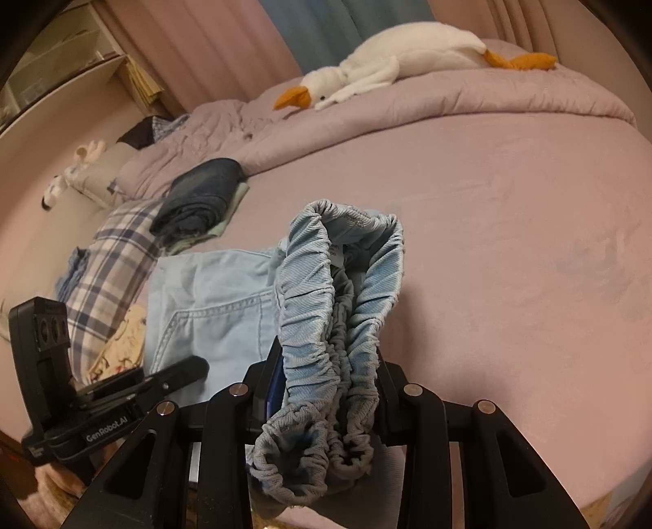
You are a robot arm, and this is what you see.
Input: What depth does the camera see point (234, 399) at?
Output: 0.072 meters
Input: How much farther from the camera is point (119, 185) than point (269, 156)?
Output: 0.108 meters
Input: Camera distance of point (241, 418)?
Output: 0.069 meters
